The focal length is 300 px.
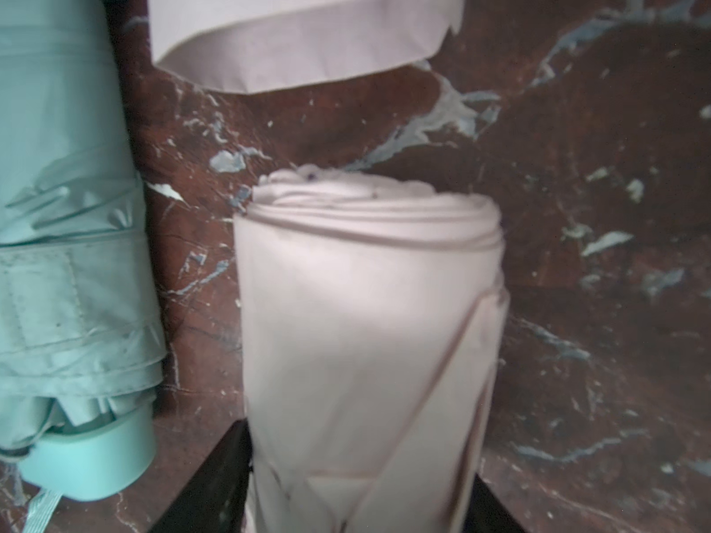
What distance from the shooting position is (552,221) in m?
0.093

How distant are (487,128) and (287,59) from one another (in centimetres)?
6.4

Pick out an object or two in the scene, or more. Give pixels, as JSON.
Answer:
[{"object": "pink umbrella", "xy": [364, 324]}]

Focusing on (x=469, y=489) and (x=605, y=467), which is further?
(x=605, y=467)

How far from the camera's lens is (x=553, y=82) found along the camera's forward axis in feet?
0.283

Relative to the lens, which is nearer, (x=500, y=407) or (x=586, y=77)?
(x=586, y=77)

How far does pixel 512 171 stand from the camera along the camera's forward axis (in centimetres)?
9.1

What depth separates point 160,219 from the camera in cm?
10.9

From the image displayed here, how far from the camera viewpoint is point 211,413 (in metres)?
0.123

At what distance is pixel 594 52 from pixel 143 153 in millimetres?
145

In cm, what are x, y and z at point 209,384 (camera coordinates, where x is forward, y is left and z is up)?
(12.0, 6.1, -4.5)

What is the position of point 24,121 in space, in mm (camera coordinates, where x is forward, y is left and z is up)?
(76, 93, 38)

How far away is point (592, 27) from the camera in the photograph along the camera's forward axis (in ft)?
0.271

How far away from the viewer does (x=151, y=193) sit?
108 mm

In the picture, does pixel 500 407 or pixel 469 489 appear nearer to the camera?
pixel 469 489

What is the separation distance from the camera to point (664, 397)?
98 mm

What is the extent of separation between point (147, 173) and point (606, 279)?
0.157 metres

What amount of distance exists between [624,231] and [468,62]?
6.3 cm
